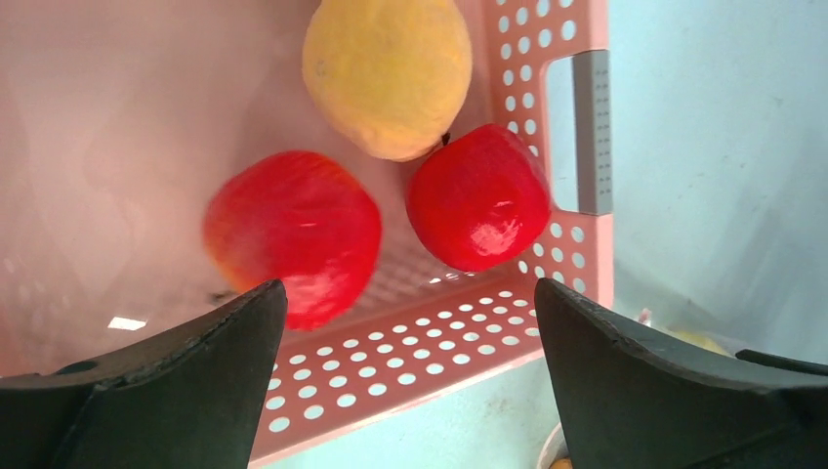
### To get the basket located at (153, 97) out of the picture by the shortest sideways route, do I slide it right or left?
A. left B. right
A. left

### To centre the basket located at (153, 97) by extending the frame, which side should I extend, right or left?
A. left B. right
A. left

